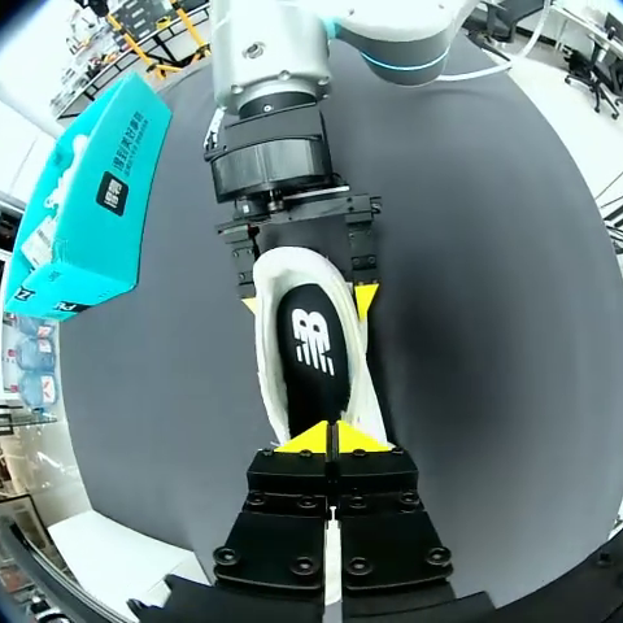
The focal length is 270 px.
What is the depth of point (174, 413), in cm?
28.2
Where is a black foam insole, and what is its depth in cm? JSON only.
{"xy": [312, 336], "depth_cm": 22.6}
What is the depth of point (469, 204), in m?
0.265
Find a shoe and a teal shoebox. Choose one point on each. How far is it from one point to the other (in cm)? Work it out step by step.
Shoe: pixel (314, 377), depth ~ 22.1 cm
Teal shoebox: pixel (123, 169), depth ~ 27.4 cm
Offset across the image ~ 40.3 cm
Depth offset = 27.4 - 22.1 = 5.3 cm
Total distance = sqrt(offset across the image**2 + depth offset**2) = sqrt(40.3**2 + 5.3**2) = 40.6 cm
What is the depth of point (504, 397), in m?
0.233
